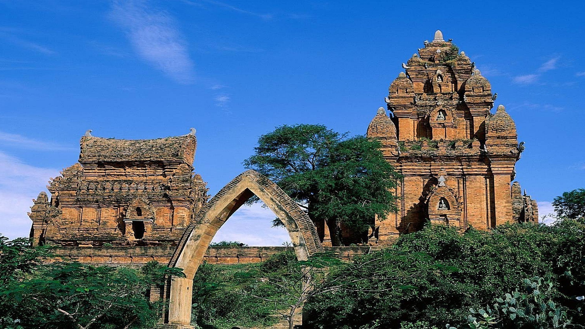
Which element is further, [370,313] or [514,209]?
[514,209]

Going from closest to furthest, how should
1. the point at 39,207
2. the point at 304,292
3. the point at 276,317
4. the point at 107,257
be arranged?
the point at 304,292 < the point at 276,317 < the point at 107,257 < the point at 39,207

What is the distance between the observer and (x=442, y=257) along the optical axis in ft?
73.8

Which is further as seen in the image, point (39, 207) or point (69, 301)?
point (39, 207)

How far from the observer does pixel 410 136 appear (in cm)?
4319

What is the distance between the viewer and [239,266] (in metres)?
31.9

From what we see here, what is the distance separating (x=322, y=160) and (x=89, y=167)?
13250 millimetres

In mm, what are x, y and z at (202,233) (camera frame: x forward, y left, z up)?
(18828, 2337, -1799)

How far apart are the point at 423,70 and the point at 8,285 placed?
3156 cm

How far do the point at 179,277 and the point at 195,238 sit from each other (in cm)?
108

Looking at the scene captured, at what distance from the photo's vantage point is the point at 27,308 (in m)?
18.5

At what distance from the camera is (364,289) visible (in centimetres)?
1894

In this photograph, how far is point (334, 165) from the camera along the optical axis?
35469mm

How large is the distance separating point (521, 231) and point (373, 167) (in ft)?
36.8

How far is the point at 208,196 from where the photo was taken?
3953 centimetres

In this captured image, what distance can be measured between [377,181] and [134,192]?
12.7 metres

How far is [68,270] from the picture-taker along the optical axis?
19391 millimetres

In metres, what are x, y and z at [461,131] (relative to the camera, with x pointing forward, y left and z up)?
(42.50, -9.88, 1.94)

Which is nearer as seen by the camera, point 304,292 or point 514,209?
point 304,292

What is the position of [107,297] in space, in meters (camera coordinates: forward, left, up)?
(18.62, 4.76, -3.41)

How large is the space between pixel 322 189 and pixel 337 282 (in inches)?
668

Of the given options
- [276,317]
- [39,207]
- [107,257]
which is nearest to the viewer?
[276,317]

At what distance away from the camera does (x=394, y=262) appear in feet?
70.0
